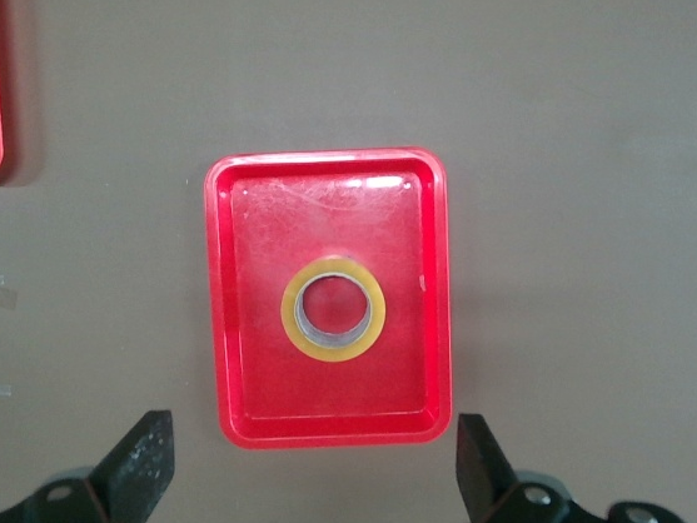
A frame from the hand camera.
For this image, determine the depth of the spot at <376, 111>. Give it in cm.
Answer: 55.2 cm
Give me the depth of the tray floor at pixel <324, 417>. Give it in cm.
Answer: 58.4 cm
How long would a straight line from the spot at <376, 111> to the tray floor at pixel <324, 417> be, in cm?
Answer: 36.5 cm
If you stretched a string from the spot at <312, 155> straight to the spot at <339, 180>, how long would it be, in cm?
Answer: 4.4 cm
